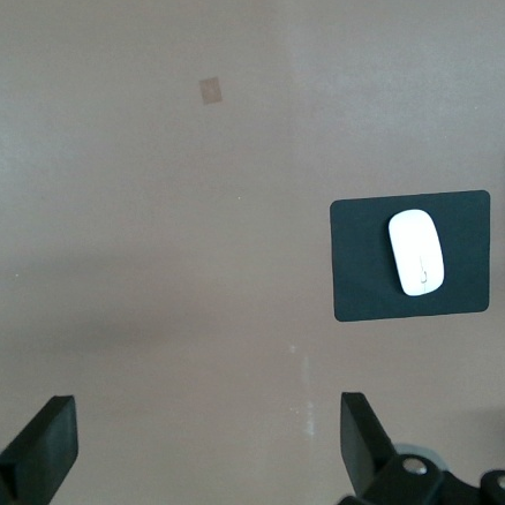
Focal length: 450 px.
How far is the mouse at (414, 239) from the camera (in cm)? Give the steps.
Physical size: about 10.7 cm
Edge pixels: (408, 210), (426, 292)
Size in pixels = sqrt((426 - 408)^2 + (292 - 210)^2) = 84 px
Distance = focal length * physical size / size in pixels = 450 * 10.7 / 84 = 57.3 cm
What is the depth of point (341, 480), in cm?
63.1
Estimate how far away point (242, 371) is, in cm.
60.6
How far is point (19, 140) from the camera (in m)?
0.559
